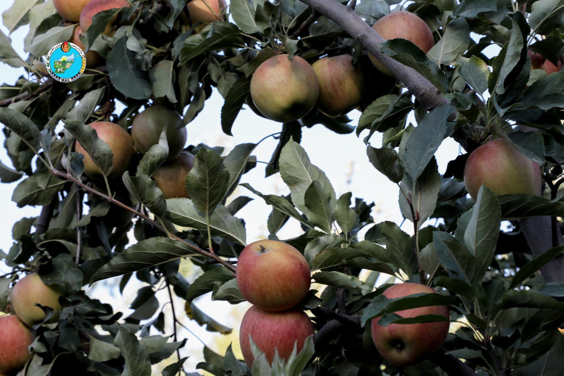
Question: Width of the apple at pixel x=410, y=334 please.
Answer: ~7.6 centimetres

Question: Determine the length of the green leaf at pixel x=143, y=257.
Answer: ~9.8 centimetres

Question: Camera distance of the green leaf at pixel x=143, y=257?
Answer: ~78.6 centimetres

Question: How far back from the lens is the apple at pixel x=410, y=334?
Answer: ~71.2 centimetres

